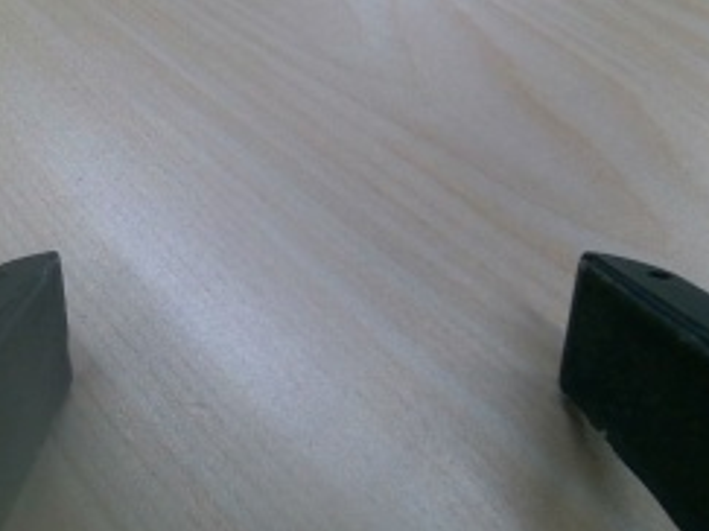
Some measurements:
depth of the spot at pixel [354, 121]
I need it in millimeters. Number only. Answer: 162
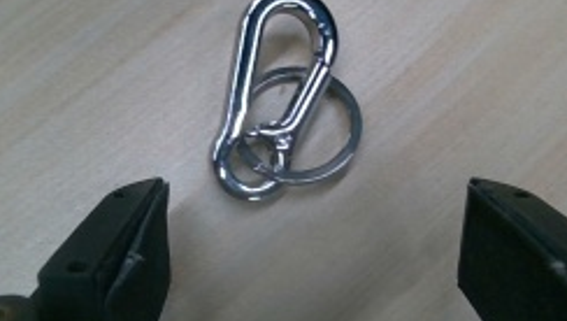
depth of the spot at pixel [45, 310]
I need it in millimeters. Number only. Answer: 63
